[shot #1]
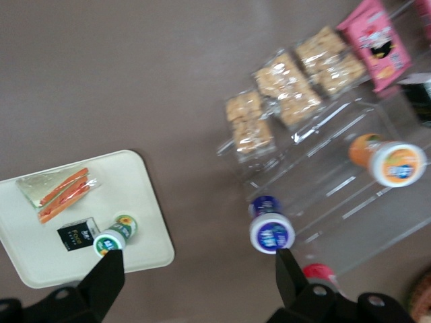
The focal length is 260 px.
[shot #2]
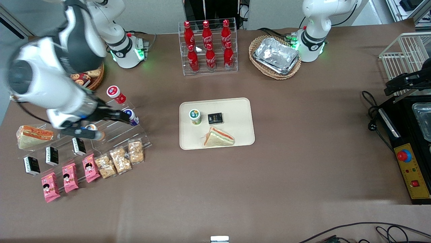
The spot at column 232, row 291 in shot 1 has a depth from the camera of 57.9 cm.
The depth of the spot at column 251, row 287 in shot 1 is 57.2 cm.
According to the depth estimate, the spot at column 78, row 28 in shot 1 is 45.7 cm from the camera.
